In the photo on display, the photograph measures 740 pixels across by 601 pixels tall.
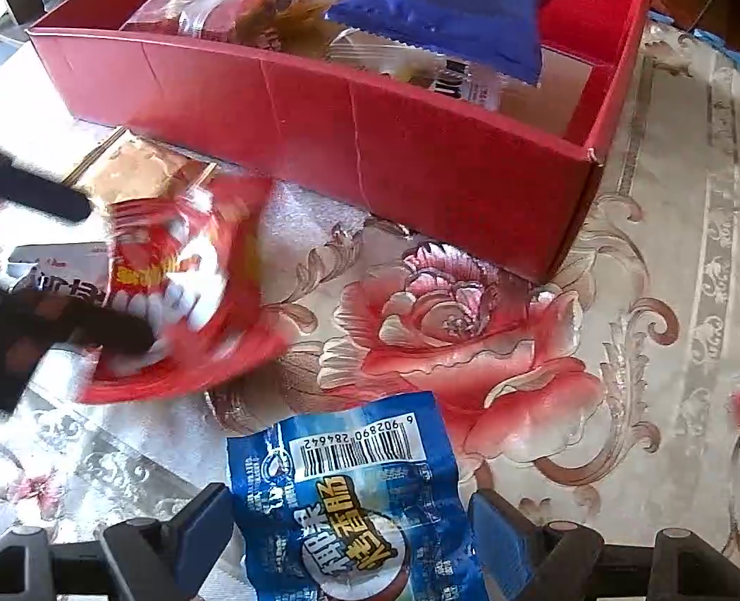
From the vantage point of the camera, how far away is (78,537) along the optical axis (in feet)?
0.500

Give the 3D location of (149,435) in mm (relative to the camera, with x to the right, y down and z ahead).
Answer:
(-79, 47, 171)

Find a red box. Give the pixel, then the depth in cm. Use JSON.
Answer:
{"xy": [344, 118], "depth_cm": 17.4}

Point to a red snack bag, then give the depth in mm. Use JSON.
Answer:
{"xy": [189, 287], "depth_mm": 176}

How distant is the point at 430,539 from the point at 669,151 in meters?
0.228

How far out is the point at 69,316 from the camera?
0.133m

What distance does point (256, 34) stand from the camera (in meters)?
0.229

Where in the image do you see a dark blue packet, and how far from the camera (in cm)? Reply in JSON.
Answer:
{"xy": [450, 12], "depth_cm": 17.3}

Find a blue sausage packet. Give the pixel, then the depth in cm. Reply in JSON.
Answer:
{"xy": [359, 527], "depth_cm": 12.5}

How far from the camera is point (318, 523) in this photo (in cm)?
12.6

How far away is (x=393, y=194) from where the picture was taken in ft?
0.643

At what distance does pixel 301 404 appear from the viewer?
17.6 centimetres

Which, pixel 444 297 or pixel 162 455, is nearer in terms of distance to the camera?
pixel 162 455

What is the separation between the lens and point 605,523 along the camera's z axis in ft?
0.493

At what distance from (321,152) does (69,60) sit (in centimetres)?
15.2

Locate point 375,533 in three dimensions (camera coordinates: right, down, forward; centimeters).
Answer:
(0.2, 5.9, 12.5)

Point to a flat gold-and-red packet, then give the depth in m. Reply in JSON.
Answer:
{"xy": [139, 166], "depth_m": 0.227}

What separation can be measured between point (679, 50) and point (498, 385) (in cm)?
27.5

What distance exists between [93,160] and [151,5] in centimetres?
8.6

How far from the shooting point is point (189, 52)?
179 mm

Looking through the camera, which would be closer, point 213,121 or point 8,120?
point 213,121

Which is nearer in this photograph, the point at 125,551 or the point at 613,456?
the point at 125,551
